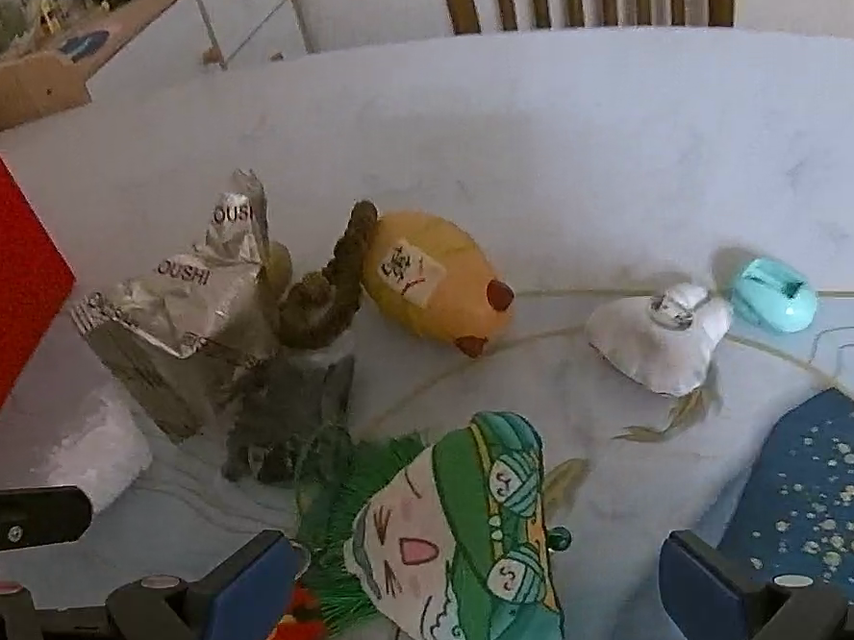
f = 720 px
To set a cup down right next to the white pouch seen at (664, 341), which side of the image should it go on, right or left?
right
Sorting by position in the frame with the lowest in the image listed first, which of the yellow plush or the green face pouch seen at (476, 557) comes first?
the green face pouch
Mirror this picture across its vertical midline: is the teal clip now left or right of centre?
left
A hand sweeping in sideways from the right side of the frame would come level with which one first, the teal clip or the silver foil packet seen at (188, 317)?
the teal clip
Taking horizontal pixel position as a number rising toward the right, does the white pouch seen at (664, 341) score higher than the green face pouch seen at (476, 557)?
yes
